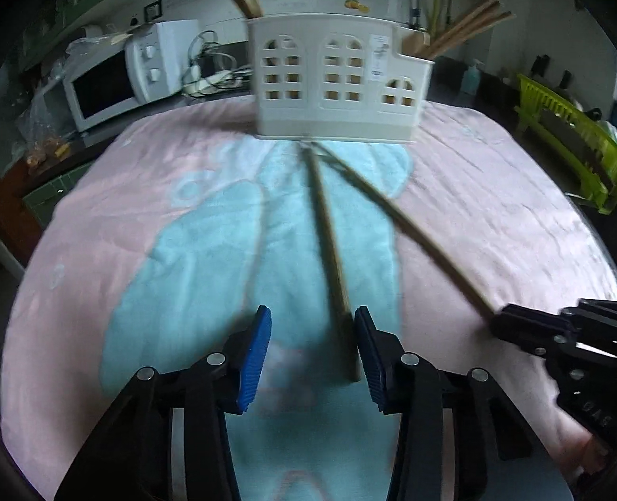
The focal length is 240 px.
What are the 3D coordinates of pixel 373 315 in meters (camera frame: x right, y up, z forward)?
(0.036, -0.036, 0.129)

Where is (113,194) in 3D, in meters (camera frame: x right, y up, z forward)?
(-0.223, 0.064, 0.207)

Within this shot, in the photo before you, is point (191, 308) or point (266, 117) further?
point (266, 117)

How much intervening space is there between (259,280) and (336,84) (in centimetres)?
20.2

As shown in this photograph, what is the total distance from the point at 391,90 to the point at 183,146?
0.254 meters

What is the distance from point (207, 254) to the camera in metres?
0.156

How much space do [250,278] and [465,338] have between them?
13.6 centimetres

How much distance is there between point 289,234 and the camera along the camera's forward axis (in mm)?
166

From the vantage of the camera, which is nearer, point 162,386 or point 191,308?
point 162,386

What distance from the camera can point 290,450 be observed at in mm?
86

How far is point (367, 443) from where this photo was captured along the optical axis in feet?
0.286

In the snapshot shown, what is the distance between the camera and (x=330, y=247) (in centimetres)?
15.8

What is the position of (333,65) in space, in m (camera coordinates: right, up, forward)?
(0.023, 0.180, 0.187)

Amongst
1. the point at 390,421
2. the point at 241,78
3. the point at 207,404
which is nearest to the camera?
the point at 207,404

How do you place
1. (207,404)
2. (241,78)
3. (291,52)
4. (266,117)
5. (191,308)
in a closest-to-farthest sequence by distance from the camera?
(207,404) < (191,308) < (291,52) < (266,117) < (241,78)

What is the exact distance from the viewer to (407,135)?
0.249 meters

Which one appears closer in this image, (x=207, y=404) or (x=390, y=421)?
(x=207, y=404)

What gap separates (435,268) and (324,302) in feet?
0.259

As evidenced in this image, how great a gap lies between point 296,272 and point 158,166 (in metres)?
0.218

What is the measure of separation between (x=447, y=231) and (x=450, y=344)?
8.9cm

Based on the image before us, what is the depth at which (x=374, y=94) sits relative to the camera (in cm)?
21.0

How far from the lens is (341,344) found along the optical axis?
4.71 inches

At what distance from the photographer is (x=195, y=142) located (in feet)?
0.863
